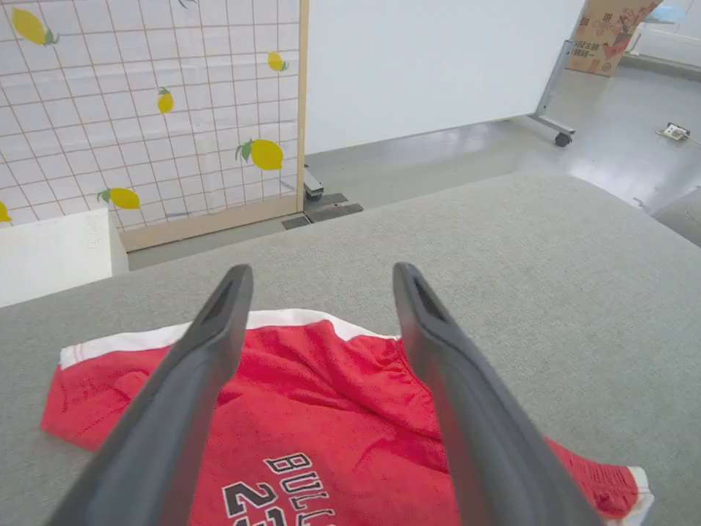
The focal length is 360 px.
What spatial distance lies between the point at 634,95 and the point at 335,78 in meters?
2.12

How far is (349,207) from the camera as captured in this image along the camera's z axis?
1067 mm

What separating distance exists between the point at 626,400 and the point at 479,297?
0.14 meters

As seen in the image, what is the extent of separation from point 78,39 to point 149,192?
1.046ft

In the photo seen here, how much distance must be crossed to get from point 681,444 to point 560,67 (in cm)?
157.6

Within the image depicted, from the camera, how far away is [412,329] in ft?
0.30

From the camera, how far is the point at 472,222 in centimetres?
47.5

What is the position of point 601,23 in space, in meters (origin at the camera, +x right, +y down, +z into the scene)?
(1.590, -1.523, 2.295)

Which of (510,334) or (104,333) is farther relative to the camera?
(510,334)

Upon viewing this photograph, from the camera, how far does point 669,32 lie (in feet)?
8.19

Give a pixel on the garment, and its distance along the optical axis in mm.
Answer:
(319, 380), 263 mm

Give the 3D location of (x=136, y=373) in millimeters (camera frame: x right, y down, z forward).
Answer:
(-155, 81, 244)

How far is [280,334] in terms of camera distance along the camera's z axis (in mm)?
289

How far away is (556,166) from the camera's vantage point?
1.42 metres

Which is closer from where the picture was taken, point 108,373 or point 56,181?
point 108,373

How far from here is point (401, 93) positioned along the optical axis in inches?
45.66

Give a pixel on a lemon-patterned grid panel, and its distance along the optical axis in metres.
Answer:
(63, 110), 0.571 metres

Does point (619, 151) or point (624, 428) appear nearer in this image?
point (624, 428)

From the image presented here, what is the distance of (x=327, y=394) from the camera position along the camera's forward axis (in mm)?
255
